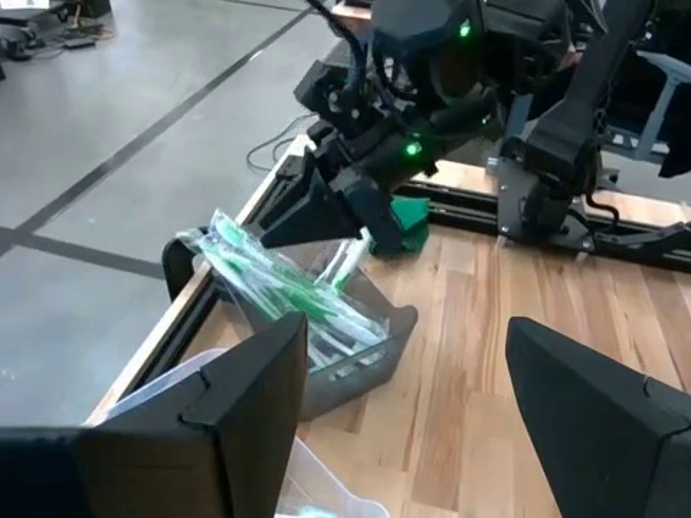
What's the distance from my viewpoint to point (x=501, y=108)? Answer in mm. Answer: 348 millimetres.
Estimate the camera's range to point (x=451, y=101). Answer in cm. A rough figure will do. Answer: 32 centimetres.
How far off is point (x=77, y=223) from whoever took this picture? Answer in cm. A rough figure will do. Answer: 197 centimetres.
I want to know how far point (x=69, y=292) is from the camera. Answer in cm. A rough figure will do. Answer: 167 centimetres.
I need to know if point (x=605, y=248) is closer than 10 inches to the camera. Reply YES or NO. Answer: NO.
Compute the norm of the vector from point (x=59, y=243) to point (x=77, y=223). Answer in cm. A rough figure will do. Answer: 13 centimetres.
